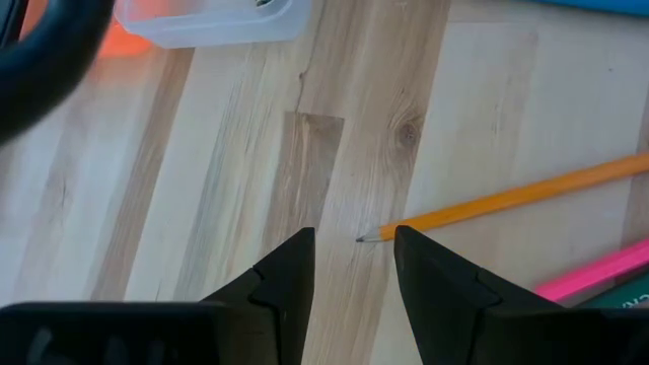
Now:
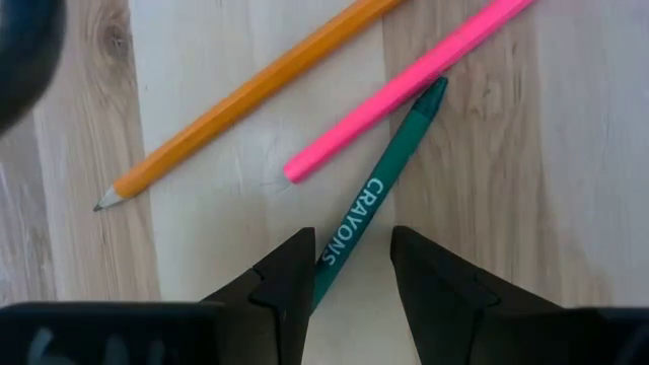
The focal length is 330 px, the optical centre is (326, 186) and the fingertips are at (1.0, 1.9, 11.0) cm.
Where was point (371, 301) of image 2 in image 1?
out of view
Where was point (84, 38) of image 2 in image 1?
[387, 127]
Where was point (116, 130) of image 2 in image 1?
[388, 192]
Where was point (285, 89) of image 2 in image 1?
[531, 204]
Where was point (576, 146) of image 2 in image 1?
out of view
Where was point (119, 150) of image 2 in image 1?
[385, 206]
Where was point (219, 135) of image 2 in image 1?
[465, 220]
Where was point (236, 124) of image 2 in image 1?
[482, 217]
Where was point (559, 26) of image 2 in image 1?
out of view
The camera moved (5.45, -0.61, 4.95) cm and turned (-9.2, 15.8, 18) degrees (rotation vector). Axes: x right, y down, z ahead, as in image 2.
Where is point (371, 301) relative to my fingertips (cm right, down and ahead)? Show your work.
Match in image 1: out of view, so can't triangulate
Estimated depth ≈ 11.0 cm
Right of the camera = (x - centre x) * depth / focal length = (371 - 326) * 11.0 / 330 = 1.5 cm
Down from the camera = (y - centre y) * depth / focal length = (301 - 186) * 11.0 / 330 = 3.8 cm
Offset = (right, down, depth) - fingertips = (1.5, 3.8, 11.0) - (1.0, 1.9, 11.0) = (0.5, 1.9, 0.0) cm
Would the fingertips close on that exact spot? no
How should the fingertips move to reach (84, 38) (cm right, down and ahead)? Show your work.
Match in image 1: (387, 127)
Lens distortion: small
Corrected for the turn = (387, 127) rotated by (9.2, -15.8, -18) degrees = (267, 69)
Disparity in x = 267 - 84 = 183 px
Pixels from centre = 267 - 326 = -59 px
Depth = (focal length * move right - pixels from centre * move ahead) / disparity = (330 * 5.45 - (-59) * 4.95) / 183 = (1798.5 - (-292.05)) / 183 = 2090.55 / 183 = 11.4 cm
Right of the camera ≈ -8.5 cm
Down from the camera ≈ -5.2 cm
Offset = (right, down, depth) - fingertips = (-8.5, -5.2, 11.4) - (1.0, 1.9, 11.0) = (-9.5, -7.1, 0.4) cm
Would the fingertips close on that exact spot? no
